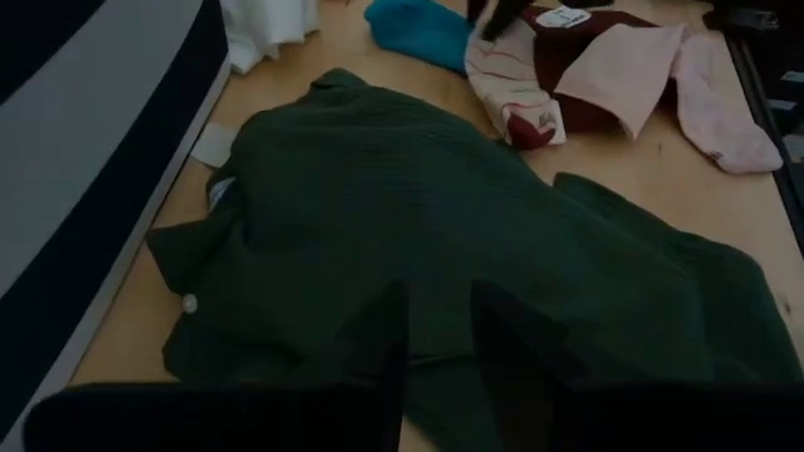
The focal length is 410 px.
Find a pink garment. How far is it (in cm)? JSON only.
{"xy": [618, 74], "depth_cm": 34.7}
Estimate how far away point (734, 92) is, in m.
0.401
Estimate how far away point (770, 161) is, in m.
0.343
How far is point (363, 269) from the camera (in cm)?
23.1
